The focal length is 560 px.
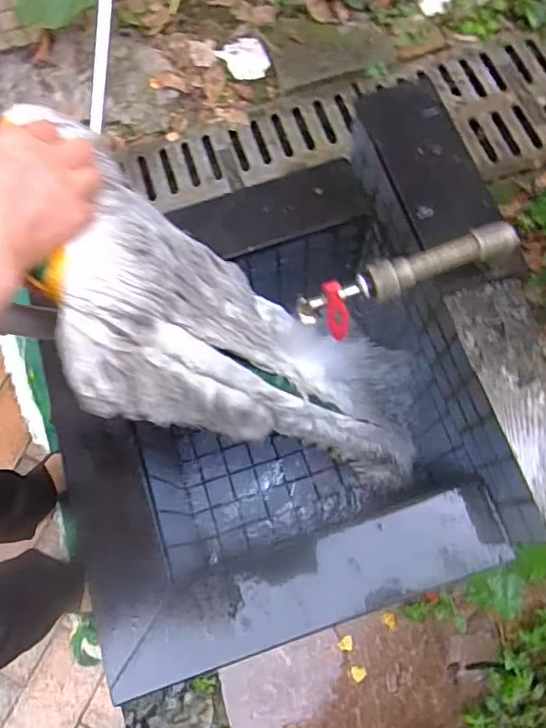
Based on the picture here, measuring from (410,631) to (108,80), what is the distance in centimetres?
132.7

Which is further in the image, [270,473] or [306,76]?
[306,76]

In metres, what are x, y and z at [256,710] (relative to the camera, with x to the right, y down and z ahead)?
(-0.029, 0.607, 0.976)

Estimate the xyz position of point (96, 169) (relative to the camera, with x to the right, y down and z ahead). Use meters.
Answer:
(-0.116, -0.128, 0.366)

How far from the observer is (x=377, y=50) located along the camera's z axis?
134.2 cm

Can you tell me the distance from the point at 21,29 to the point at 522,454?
1384 mm

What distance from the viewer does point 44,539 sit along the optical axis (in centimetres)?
104.1

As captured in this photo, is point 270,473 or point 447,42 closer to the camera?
point 270,473

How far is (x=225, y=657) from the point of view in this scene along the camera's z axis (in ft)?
2.274

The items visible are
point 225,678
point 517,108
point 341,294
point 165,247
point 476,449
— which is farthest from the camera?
point 517,108

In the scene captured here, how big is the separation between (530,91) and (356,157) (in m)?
0.655

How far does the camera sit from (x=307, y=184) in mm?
847

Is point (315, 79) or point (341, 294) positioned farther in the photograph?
point (315, 79)

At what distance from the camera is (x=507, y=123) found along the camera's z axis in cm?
125.3

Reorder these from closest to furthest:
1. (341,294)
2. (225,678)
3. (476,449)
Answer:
(341,294)
(476,449)
(225,678)

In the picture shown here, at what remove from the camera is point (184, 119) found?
1.290 metres

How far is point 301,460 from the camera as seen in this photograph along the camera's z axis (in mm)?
1055

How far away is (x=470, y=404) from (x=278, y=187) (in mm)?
432

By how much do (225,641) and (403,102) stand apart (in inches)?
28.14

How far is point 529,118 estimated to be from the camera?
1.248 metres

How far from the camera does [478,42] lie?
1.300 meters

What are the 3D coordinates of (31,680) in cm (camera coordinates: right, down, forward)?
(-42.6, 55.8, 98.2)

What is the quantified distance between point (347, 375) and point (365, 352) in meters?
0.052
